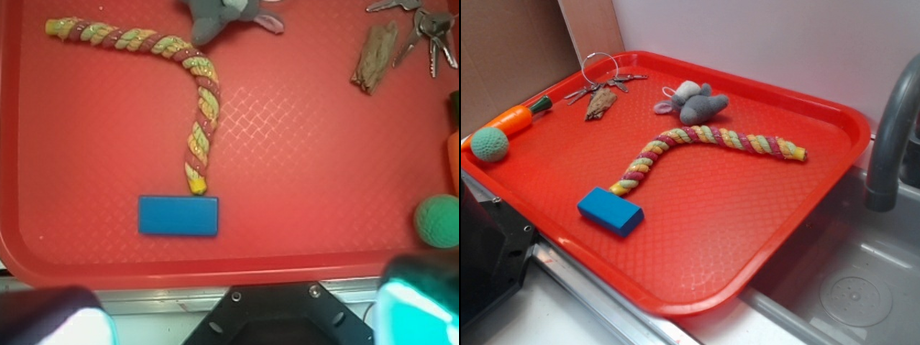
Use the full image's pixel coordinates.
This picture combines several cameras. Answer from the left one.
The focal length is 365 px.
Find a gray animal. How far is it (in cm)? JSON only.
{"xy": [220, 3], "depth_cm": 28.6}
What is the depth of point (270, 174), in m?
0.293
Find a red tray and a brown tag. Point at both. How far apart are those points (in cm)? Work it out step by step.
Red tray: pixel (14, 131), depth ~ 29.7 cm
Brown tag: pixel (376, 57), depth ~ 28.9 cm
Gap in the image plane ~ 30.5 cm
Depth gap = 29.7 - 28.9 = 0.8 cm
Distance = sqrt(gap in the image plane**2 + depth gap**2) = sqrt(30.5**2 + 0.8**2) = 30.5 cm
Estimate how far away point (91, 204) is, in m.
0.294
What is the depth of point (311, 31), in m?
0.300
